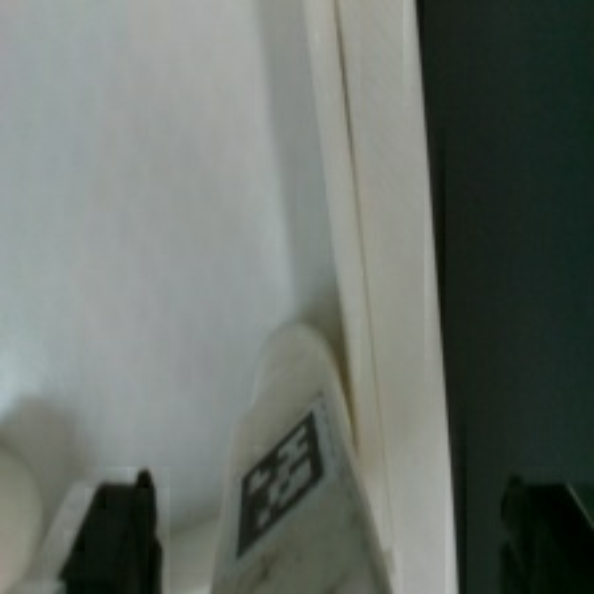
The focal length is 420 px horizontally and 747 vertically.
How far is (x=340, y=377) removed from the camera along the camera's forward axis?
14.9 cm

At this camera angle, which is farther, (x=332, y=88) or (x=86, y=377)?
(x=86, y=377)

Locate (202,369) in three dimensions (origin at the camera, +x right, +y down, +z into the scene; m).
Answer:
(-0.035, 0.016, 0.151)

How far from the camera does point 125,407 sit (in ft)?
0.498

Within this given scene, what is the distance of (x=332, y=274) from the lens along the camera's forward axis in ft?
0.485

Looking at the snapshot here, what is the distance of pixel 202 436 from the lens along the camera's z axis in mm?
154

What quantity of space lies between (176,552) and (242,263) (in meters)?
0.063

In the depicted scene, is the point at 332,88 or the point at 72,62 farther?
the point at 72,62

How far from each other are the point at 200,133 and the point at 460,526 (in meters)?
0.129

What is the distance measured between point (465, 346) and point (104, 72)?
137 mm

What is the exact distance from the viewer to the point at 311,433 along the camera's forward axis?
95mm

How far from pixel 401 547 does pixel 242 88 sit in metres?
0.099

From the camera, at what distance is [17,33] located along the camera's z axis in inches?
5.28

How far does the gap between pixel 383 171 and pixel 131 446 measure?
106 millimetres

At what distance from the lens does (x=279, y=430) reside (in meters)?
0.104

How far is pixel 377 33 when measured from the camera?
4.48 inches

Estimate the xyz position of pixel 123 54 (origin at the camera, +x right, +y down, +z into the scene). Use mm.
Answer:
(-58, -43, 136)

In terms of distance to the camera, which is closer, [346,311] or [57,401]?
[346,311]

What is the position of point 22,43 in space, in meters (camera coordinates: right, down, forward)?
(-0.090, -0.045, 0.135)

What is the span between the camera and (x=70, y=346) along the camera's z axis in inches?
5.83

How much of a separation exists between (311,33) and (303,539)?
7.7 centimetres
